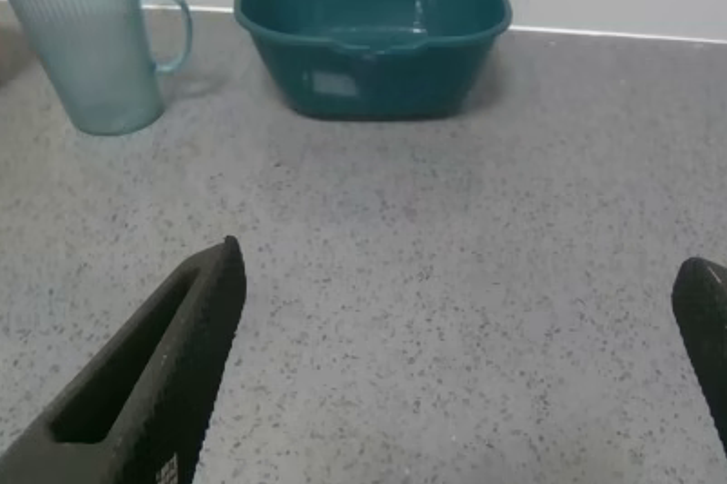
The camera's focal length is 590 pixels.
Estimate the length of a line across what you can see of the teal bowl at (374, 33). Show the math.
Physical size: about 17.1 cm
Opposite edges: (254, 41), (494, 41)
Size in pixels = 494 - 254 = 240 px
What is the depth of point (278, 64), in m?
0.433
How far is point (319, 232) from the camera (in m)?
0.388
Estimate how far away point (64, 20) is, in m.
0.381
